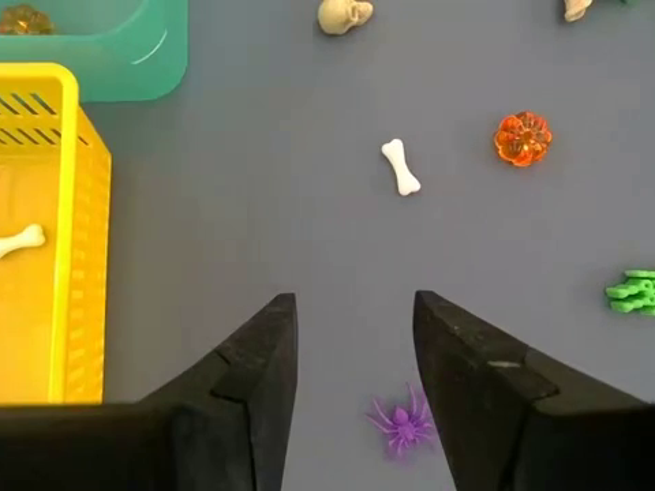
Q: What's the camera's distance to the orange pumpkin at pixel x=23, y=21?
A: 18.6 cm
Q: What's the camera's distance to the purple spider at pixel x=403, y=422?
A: 19.2 cm
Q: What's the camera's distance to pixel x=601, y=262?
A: 20.2 cm
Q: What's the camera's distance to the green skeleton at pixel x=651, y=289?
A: 19.1 cm
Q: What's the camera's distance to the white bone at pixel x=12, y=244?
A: 18.6 cm
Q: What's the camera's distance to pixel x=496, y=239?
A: 20.1 cm
